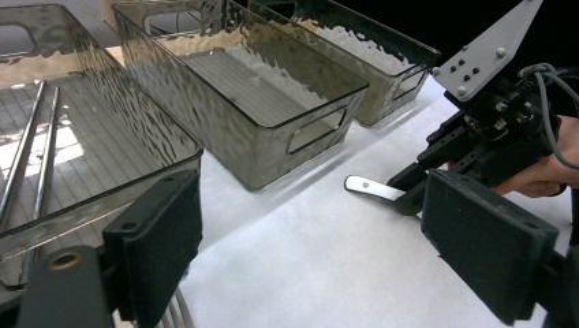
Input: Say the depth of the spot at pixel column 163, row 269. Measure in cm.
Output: 7.1 centimetres.
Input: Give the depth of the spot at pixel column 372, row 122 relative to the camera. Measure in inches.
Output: 15.1 inches.
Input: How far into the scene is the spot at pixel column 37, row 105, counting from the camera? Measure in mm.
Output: 293 millimetres.
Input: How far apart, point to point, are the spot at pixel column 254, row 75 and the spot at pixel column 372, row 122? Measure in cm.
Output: 17.7 centimetres.
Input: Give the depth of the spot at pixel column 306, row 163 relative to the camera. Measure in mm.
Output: 317 millimetres.
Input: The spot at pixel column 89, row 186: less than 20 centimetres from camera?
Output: No.
